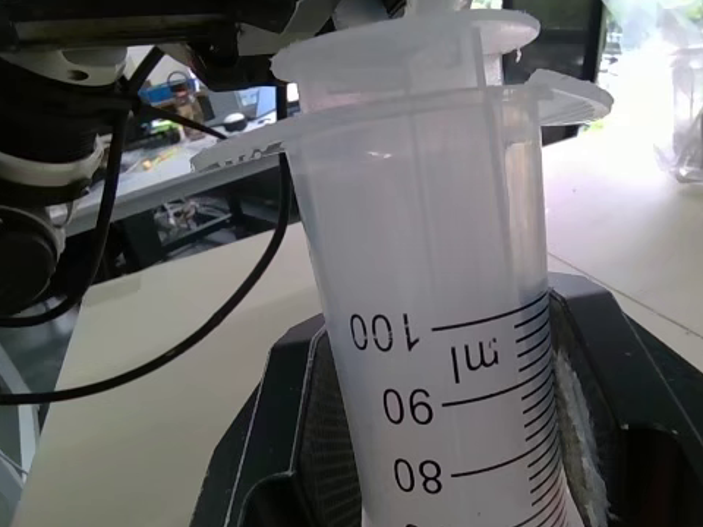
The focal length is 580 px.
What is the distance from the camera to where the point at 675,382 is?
0.061 m

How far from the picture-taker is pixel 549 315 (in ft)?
0.262

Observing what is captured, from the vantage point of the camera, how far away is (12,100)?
0.223 meters

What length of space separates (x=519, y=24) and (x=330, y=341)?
1.95 inches

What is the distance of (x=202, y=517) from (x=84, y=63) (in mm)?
202

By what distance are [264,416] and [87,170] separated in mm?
224

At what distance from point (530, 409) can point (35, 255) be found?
0.245m

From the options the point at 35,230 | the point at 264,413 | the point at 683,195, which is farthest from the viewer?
the point at 683,195

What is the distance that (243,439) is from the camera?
0.067 meters

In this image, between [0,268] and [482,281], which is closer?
[482,281]

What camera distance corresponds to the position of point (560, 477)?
0.273 feet

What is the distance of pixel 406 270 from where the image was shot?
71mm

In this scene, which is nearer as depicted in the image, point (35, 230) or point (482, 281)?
point (482, 281)

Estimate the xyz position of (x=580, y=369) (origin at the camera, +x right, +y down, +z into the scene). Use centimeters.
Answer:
(2.8, 1.3, 6.8)

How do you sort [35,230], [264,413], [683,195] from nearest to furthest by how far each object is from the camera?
[264,413] < [35,230] < [683,195]

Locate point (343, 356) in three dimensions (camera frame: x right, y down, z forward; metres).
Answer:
(-0.001, 0.013, 0.079)

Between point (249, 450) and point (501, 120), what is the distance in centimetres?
4.9

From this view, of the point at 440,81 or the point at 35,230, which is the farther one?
the point at 35,230

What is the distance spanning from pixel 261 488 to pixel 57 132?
0.218 metres

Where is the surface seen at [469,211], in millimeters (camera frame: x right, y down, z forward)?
(14, -6, 70)

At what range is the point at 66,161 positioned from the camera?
0.812 ft

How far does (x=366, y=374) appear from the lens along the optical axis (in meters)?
0.076

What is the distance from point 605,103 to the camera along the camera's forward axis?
0.270ft
